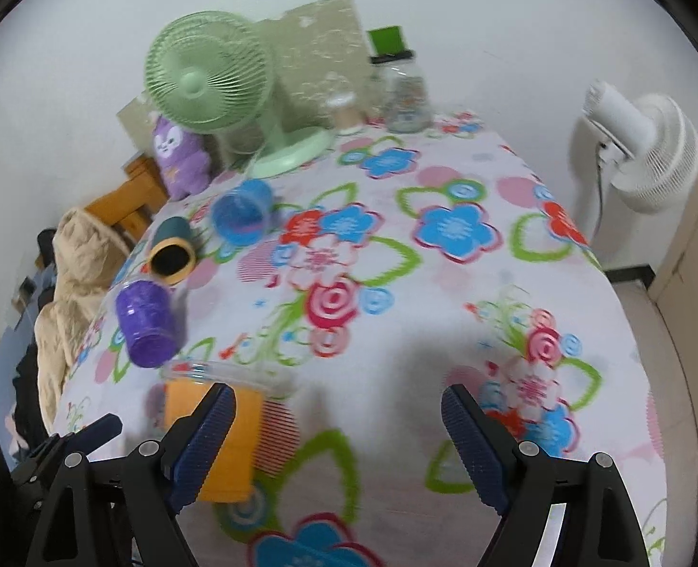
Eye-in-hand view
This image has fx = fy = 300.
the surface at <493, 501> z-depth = 2.3 inches.
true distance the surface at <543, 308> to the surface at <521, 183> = 6.7 inches.
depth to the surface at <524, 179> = 11.0 inches.
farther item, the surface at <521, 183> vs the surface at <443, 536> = The surface at <521, 183>.
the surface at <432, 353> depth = 7.3 inches.
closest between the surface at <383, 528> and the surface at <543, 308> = The surface at <383, 528>.
